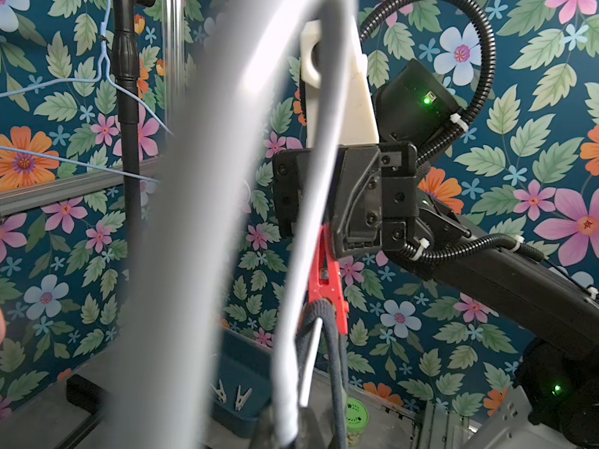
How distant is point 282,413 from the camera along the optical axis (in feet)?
0.256

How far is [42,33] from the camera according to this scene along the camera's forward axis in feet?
1.919

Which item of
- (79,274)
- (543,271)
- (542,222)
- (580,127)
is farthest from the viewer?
(79,274)

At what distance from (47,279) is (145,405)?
0.833m

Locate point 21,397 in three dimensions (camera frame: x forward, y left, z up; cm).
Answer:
(71.8, 57.1, -33.3)

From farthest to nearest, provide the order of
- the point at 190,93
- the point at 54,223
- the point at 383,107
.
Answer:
the point at 54,223
the point at 383,107
the point at 190,93

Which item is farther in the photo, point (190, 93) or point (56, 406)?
point (56, 406)

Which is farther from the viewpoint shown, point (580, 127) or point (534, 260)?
point (580, 127)

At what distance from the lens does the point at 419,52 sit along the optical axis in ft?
2.034

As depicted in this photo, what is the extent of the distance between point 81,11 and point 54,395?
702mm

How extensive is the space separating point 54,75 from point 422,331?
0.864 meters

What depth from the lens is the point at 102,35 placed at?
66.4 cm

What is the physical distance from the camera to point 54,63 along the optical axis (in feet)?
2.013

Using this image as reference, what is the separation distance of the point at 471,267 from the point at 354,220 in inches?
6.83

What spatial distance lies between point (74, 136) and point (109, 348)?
0.473 m

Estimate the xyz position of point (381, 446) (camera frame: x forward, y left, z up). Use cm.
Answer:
(72.1, -16.6, -42.0)

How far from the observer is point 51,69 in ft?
2.008

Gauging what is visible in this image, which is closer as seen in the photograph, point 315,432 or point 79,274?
point 315,432

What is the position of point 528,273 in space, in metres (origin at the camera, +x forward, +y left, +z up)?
(0.337, -0.214, -0.043)

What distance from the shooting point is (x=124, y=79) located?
1.445ft

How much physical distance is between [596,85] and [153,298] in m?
0.703

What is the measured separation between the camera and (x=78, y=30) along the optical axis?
2.077 feet

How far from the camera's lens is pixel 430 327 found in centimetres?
78.4
